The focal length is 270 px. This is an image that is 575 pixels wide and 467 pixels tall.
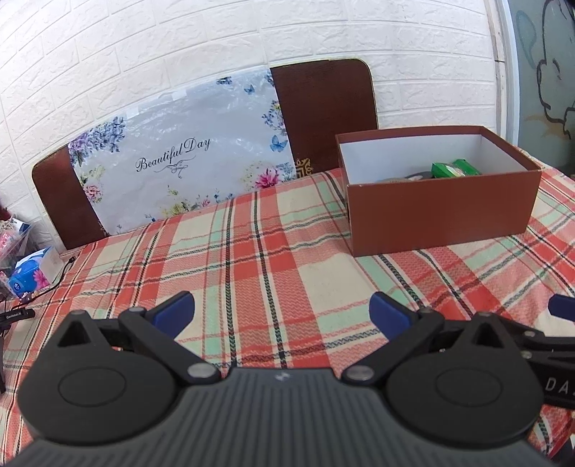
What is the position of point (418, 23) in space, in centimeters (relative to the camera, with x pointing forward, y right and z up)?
(42.4, 32.7, 49.0)

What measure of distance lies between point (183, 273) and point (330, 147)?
381mm

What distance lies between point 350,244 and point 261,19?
453mm

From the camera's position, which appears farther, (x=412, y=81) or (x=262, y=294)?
(x=412, y=81)

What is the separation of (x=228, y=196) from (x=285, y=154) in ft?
0.490

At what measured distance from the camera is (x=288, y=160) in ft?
1.772

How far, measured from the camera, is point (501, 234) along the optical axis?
0.277m

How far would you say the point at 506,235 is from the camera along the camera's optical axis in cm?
27.7

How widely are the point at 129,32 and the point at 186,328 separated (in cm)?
55.4

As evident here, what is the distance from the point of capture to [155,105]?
1.447ft

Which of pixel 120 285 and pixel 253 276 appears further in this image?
pixel 120 285

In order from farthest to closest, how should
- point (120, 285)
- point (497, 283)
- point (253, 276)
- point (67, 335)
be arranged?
1. point (120, 285)
2. point (253, 276)
3. point (497, 283)
4. point (67, 335)

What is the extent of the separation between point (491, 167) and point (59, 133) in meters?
0.879

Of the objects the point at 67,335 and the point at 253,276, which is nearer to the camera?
the point at 67,335

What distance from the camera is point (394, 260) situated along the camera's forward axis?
307 millimetres

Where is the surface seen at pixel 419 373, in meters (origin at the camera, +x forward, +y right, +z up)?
(0.054, 0.035, -0.036)

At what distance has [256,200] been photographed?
0.501 metres

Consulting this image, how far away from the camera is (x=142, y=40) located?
0.380 meters

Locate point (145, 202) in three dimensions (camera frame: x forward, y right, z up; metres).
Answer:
(0.532, -0.293, 0.065)

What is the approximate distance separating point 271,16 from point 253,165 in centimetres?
31.8

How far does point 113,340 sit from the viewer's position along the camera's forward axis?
81 millimetres

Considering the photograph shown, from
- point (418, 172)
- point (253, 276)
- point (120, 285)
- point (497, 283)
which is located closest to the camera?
point (497, 283)

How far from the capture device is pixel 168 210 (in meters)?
0.553
